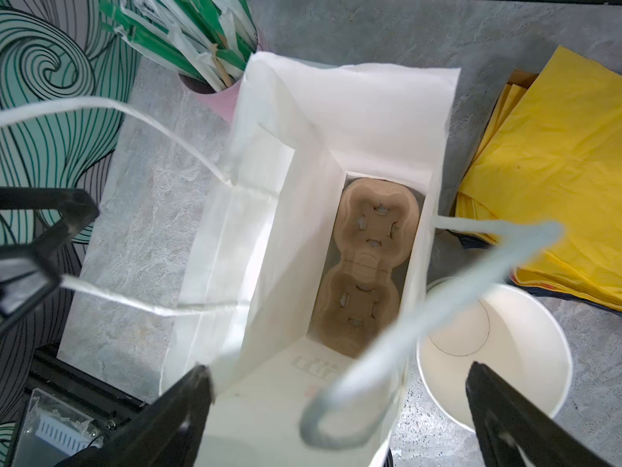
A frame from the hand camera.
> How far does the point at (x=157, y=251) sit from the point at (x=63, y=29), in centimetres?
38.6
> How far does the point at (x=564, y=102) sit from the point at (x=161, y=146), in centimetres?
61.1
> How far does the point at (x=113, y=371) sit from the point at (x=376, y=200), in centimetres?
52.3
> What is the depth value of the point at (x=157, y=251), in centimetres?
48.6
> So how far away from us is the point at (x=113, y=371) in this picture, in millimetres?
489
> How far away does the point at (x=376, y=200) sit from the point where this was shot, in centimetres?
34.0
